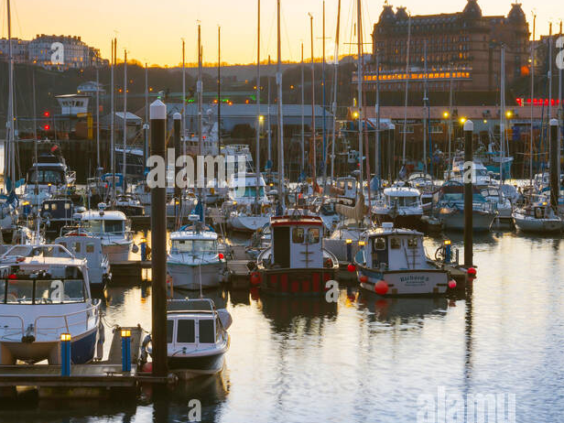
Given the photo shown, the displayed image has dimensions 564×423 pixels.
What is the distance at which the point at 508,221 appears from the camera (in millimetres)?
76898

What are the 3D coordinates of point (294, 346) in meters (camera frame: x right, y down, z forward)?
(0.40, 4.44, 36.06)

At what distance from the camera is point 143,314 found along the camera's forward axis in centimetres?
4018

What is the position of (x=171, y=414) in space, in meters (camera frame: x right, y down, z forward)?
(-2.67, 4.91, 26.32)

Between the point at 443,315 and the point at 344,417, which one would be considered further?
the point at 443,315

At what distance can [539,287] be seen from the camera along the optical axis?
1960 inches

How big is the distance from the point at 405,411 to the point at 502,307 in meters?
17.2

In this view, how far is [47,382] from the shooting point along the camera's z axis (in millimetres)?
26042

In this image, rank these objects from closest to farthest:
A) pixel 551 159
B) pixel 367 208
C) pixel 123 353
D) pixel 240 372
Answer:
pixel 123 353
pixel 240 372
pixel 367 208
pixel 551 159

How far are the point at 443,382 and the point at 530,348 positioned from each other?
6297mm

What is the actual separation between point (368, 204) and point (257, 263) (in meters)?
17.1

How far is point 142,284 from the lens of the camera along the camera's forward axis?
47.6 m

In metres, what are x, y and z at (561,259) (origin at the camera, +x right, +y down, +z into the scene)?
(14.96, 2.59, 60.10)

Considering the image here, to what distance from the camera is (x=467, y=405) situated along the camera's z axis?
94.9ft

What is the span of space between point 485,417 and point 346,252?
23830 millimetres

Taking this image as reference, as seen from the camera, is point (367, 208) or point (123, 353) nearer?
point (123, 353)

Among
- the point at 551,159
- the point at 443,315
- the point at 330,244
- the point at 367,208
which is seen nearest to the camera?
the point at 443,315

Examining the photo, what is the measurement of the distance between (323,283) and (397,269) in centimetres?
309

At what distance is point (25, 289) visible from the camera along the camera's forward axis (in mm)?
29008

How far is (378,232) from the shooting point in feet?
153

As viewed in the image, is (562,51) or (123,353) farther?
(562,51)

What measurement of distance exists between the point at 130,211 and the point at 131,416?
46383 mm

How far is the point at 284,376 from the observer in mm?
31788
